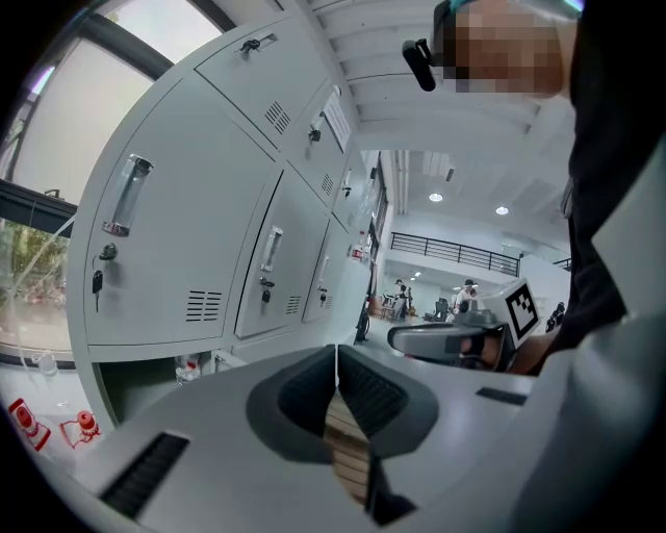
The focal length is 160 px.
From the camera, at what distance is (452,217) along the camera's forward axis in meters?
4.424

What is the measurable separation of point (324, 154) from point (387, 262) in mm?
5021

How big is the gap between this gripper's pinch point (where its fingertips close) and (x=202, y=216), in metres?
0.292

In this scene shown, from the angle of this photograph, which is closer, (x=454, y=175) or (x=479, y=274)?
(x=454, y=175)

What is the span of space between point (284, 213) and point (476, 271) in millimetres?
5952

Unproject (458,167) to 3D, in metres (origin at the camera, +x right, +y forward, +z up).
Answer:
(3.300, 3.114, 2.648)

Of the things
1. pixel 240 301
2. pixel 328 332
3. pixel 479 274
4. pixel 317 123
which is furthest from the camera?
pixel 479 274

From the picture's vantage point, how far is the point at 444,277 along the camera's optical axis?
4392 millimetres

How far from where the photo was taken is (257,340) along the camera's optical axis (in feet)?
1.267

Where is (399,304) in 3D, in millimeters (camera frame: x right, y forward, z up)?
(2046, 4683, -1208)

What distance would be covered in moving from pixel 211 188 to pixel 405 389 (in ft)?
1.144

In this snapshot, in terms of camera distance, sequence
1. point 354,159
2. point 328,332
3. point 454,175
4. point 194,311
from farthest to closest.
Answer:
point 454,175 > point 328,332 > point 354,159 > point 194,311

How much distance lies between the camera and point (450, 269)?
4359 millimetres

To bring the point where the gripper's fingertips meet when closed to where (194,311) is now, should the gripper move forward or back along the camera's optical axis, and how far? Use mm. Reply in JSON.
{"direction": "forward", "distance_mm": 117}

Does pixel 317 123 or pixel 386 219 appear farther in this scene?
pixel 386 219

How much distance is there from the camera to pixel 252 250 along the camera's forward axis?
330mm

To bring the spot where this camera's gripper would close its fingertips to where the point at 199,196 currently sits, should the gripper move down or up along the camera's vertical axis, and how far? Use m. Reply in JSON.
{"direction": "up", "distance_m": 0.171}

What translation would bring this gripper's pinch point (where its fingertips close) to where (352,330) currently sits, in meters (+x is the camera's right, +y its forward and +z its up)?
(0.132, 1.060, -0.448)

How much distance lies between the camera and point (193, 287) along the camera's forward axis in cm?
22.2

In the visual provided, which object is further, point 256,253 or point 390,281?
point 390,281

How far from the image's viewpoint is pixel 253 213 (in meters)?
0.310

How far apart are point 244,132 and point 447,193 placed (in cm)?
561.7

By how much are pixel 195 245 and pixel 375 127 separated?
81.47 inches

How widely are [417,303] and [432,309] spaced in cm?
52.2

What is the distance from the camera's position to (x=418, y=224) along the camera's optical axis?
4844mm

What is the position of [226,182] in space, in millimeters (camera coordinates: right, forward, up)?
(-200, 237, 155)

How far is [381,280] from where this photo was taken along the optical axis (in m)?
5.079
